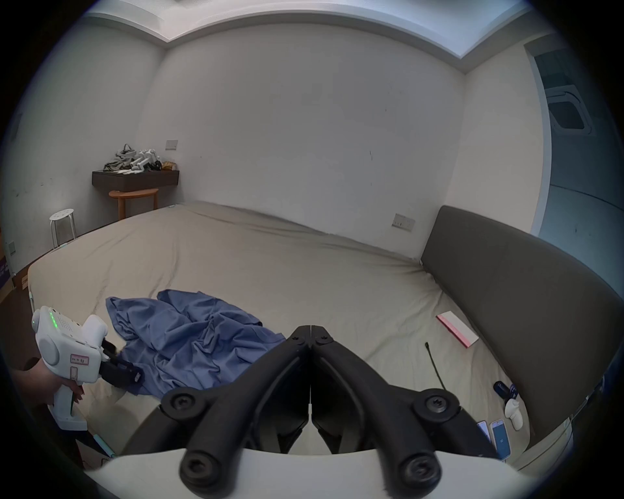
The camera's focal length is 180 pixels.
Operator: Find the shirt. Give the pixel, then the depth in meters.
Robot: <188, 340>, 0.303 m
